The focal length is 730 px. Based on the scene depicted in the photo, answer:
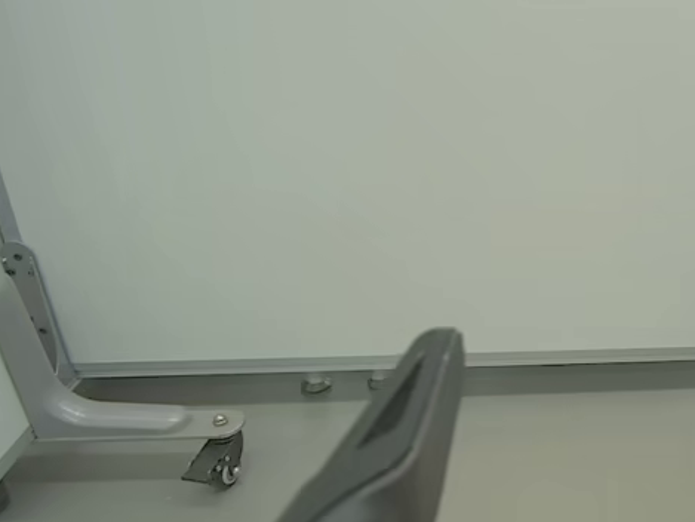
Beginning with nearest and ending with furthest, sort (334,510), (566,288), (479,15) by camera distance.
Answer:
(334,510)
(479,15)
(566,288)

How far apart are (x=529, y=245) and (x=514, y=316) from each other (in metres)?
0.10

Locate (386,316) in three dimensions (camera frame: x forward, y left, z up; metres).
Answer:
(0.918, -0.047, -0.067)

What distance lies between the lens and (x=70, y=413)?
2.849 feet

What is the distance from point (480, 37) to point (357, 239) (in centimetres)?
26.6

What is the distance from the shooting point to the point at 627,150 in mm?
785

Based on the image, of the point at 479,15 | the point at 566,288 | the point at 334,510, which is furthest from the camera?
the point at 566,288

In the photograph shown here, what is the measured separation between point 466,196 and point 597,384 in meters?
0.33

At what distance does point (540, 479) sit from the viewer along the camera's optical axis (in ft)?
2.63

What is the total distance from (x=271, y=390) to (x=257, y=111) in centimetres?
37.6

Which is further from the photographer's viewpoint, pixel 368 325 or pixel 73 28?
pixel 368 325

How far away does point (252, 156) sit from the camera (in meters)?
0.86

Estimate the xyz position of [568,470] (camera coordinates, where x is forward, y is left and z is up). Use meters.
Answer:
(0.806, -0.248, -0.244)

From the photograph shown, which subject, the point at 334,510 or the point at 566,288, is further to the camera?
the point at 566,288

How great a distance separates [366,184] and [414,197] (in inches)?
2.09

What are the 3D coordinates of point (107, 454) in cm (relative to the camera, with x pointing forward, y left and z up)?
(90.5, 25.6, -21.6)

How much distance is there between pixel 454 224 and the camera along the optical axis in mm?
855

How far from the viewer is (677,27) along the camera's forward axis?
72.5 cm

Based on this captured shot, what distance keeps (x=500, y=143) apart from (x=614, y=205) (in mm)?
152

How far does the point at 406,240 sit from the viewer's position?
2.861ft

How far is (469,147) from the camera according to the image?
81.5cm

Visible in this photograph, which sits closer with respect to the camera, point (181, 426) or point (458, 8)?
point (458, 8)

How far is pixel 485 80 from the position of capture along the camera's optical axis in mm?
784
